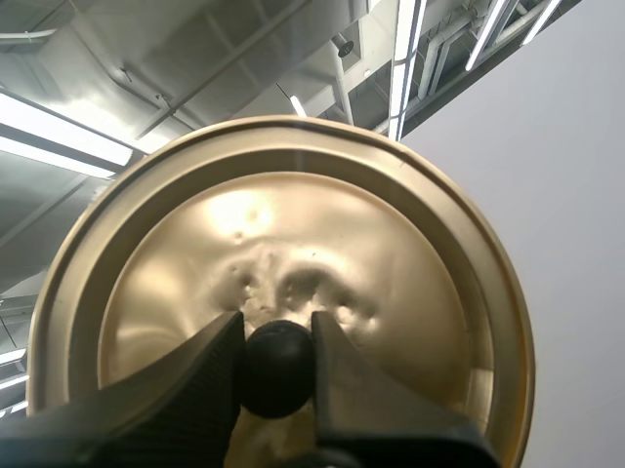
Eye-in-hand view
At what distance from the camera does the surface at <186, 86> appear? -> 208.6 centimetres
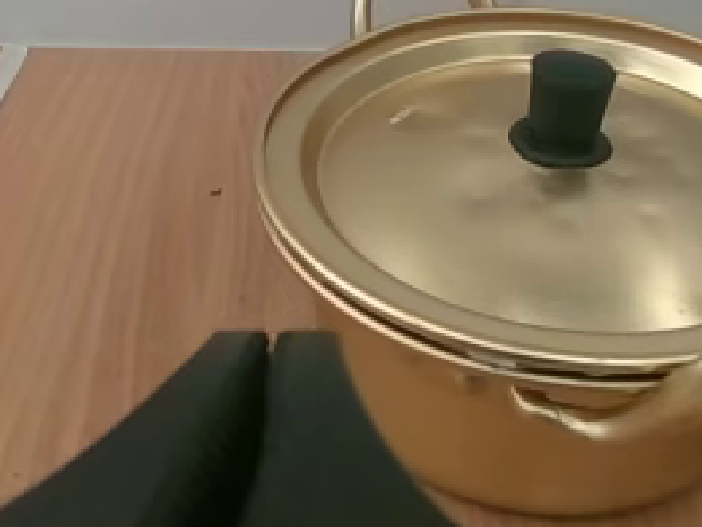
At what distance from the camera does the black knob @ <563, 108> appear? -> 27.0 centimetres
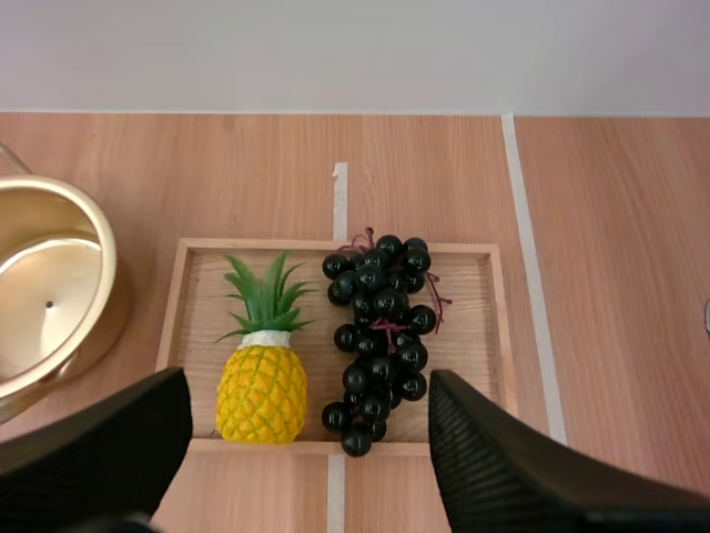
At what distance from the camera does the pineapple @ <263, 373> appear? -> 27.1 centimetres
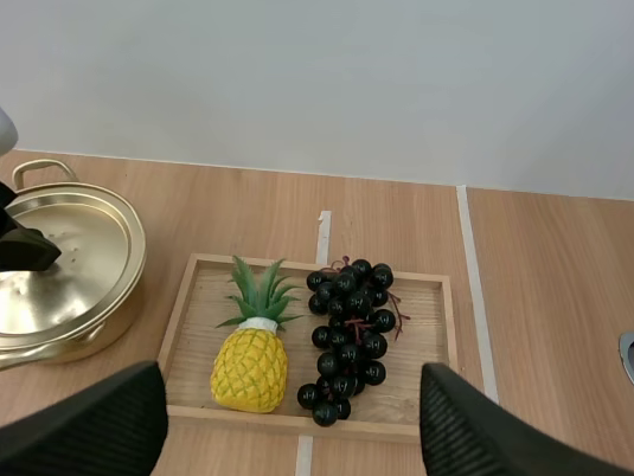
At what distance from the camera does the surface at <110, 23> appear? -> 44.3 centimetres
